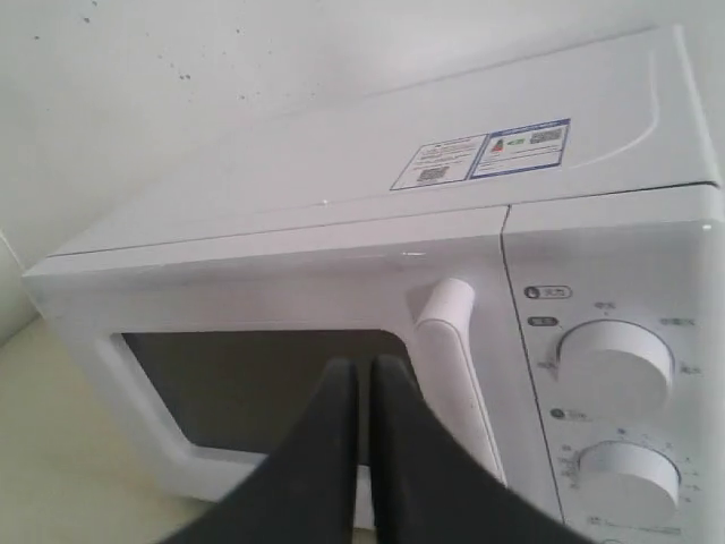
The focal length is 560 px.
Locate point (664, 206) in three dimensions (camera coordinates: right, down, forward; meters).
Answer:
(0.118, -0.016, 0.219)

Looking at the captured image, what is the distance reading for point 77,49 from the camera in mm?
708

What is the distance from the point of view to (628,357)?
0.231 m

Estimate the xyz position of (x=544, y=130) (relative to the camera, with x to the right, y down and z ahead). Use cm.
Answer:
(10.7, -6.8, 32.7)

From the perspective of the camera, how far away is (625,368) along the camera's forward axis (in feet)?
0.770

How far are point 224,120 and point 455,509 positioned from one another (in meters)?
0.670

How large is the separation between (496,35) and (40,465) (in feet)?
2.220

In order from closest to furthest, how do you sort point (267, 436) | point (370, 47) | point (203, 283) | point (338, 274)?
point (338, 274) → point (203, 283) → point (267, 436) → point (370, 47)

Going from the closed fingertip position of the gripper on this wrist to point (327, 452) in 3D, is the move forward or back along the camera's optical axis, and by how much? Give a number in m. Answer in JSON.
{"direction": "back", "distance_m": 0.041}

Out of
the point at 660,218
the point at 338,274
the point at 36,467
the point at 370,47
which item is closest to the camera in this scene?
the point at 660,218

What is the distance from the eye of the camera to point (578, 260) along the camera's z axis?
0.760 feet

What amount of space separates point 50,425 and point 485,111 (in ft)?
2.177

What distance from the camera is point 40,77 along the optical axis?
76.0cm

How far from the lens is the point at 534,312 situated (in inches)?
9.98

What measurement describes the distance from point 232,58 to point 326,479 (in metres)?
0.625

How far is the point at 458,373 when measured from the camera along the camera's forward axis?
0.815 ft

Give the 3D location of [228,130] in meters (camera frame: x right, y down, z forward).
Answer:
(-0.163, -0.144, 0.688)

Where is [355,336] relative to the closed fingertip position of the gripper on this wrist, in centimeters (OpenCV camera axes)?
(-0.3, 1.8, 19.4)

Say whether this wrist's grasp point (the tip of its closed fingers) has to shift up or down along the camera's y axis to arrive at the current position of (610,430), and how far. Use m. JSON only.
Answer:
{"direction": "down", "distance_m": 0.057}

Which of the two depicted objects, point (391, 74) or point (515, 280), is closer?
point (515, 280)

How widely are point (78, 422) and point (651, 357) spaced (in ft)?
2.262

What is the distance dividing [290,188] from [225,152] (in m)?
0.204

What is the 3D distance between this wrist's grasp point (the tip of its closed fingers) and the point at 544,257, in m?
0.144

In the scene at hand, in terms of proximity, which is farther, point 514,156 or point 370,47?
point 370,47

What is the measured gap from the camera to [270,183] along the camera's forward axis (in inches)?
16.50

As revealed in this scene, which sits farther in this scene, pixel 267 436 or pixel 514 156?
pixel 267 436

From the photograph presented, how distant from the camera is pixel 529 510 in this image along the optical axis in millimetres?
64
